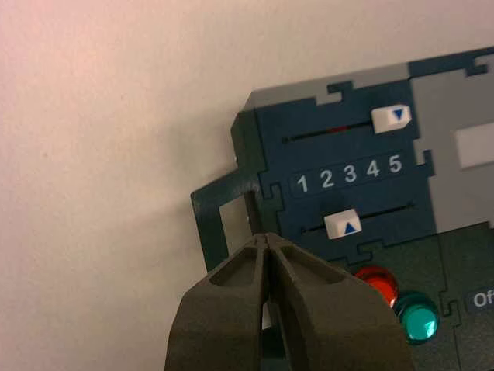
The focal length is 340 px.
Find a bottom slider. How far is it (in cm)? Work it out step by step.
Pixel: (342, 223)
Edge pixels: (326, 228), (360, 219)
Apparent size = √((360 - 326)² + (228 - 219)²) = 35 px
True size ≈ 2.0 cm
Depth = focal length × true size / apparent size = 340 × 2.0 / 35 = 19.4 cm
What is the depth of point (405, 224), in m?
0.210
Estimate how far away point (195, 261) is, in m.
0.284
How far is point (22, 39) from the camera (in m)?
0.265
